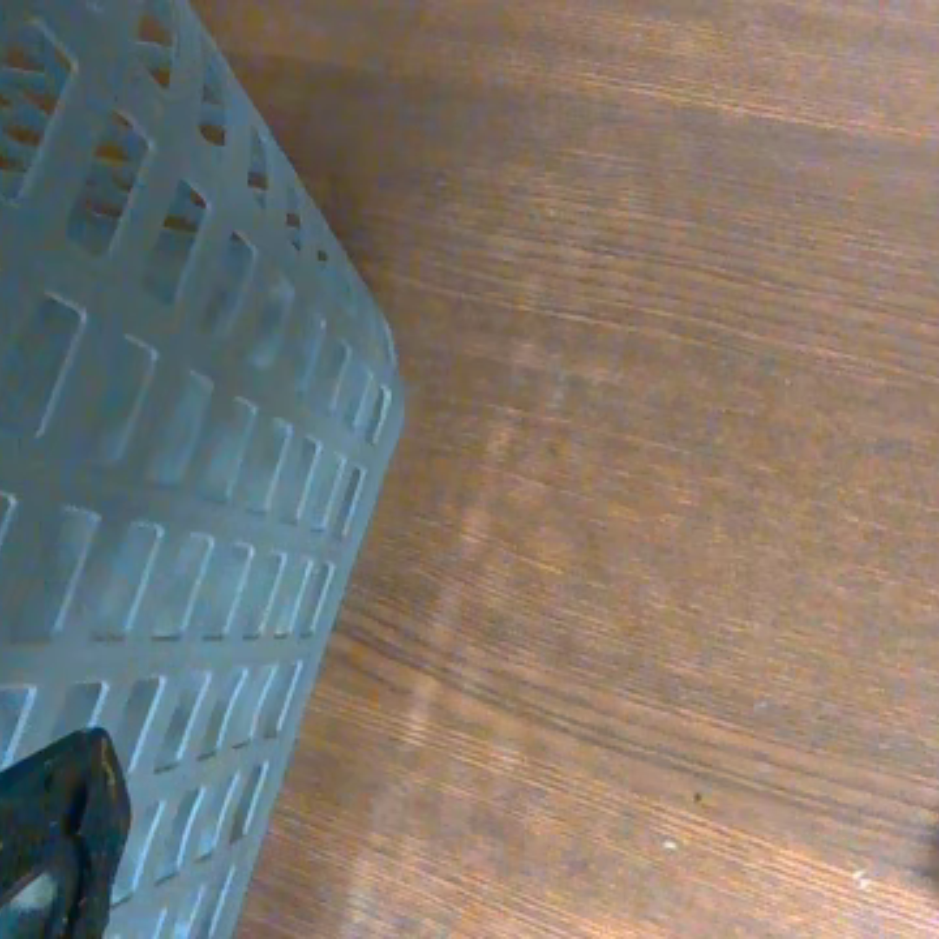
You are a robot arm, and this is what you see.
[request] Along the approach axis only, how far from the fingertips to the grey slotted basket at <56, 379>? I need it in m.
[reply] Approx. 0.078 m.
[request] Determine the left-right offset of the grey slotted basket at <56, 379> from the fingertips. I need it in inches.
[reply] 3.6 in to the left.
